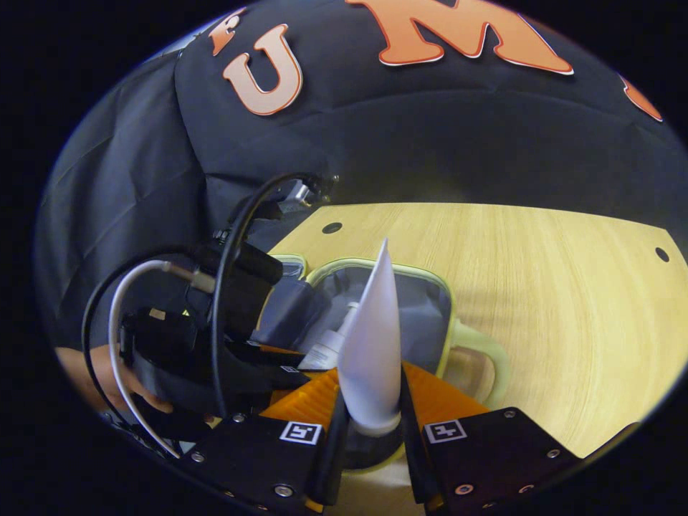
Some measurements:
the pump bottle at (328, 351) z distance from camera (centimeters):
23.3
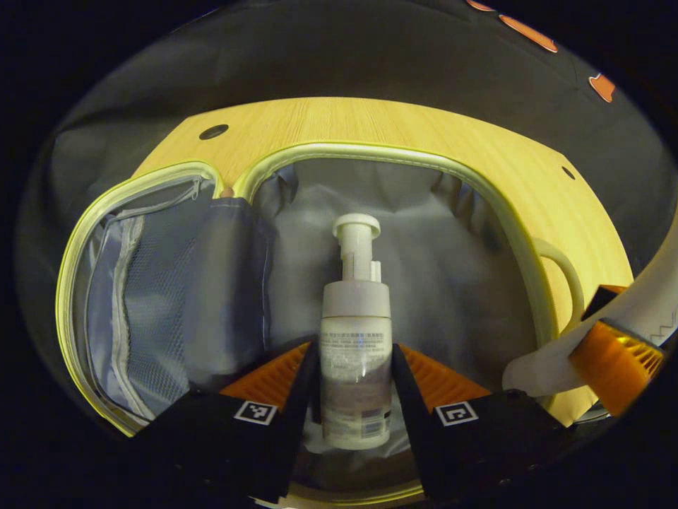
the surface at (265, 387) z distance from camera (centimeters):
8.7
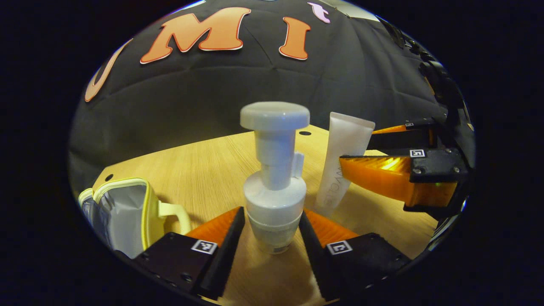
the pump bottle at (275, 187) z distance from camera (centimeters):
9.3
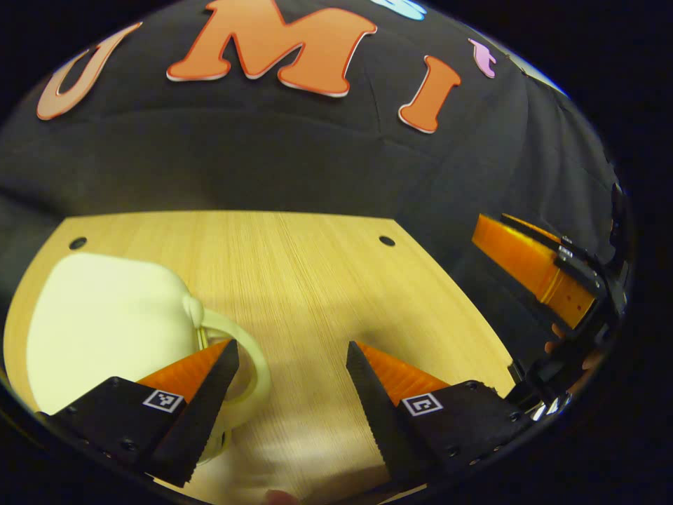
the surface at (223, 146) z distance from camera (centimeters):
39.4
